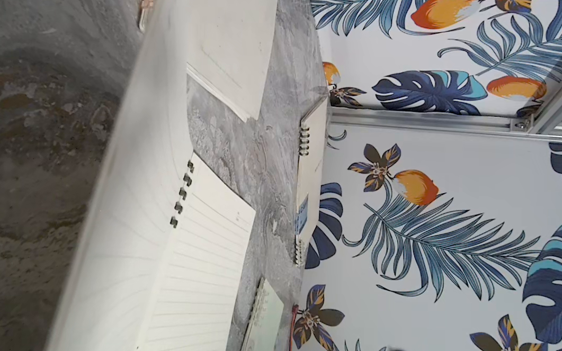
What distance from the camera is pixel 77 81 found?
153 millimetres

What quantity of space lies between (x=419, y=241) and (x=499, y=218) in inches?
5.94

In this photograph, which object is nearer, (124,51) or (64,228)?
(64,228)

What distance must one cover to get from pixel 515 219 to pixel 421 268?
0.641ft

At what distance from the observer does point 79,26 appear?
0.151m

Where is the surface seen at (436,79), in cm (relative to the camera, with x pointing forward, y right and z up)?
(76.2, 29.4, 17.7)

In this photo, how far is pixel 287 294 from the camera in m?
0.657

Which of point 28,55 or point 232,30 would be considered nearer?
point 28,55

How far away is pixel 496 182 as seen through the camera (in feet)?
2.702

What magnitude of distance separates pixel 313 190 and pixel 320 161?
63 millimetres

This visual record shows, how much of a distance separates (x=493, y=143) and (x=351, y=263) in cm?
38.2

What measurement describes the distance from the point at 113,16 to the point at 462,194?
2.662ft

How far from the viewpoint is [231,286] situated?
1.255 ft

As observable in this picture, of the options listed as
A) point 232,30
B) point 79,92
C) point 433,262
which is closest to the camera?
point 79,92

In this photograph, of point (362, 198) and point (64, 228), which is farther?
point (362, 198)

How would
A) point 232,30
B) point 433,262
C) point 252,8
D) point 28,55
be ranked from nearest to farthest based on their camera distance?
point 28,55, point 232,30, point 252,8, point 433,262

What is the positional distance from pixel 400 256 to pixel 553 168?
0.329m

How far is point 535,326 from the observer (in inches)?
28.99

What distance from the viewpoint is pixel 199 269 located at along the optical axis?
300 mm

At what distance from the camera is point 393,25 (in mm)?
640

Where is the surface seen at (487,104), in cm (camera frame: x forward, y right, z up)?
(80.6, 40.5, 13.5)

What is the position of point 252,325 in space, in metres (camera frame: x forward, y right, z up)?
(0.462, -0.041, -0.181)

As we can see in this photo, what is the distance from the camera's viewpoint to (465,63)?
2.294ft
